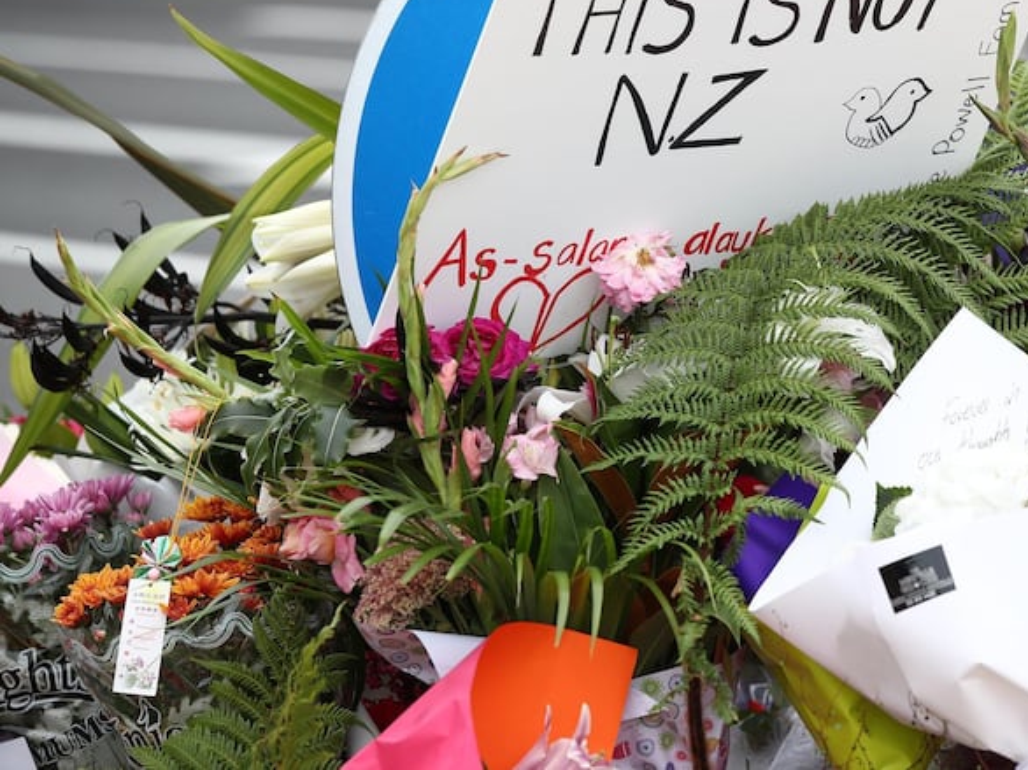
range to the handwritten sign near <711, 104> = 233 centimeters.
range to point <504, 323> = 232 centimeters.
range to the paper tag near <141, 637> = 230 centimeters.
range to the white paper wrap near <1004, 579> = 207 centimeters.
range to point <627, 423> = 227 centimeters.
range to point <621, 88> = 228 centimeters.
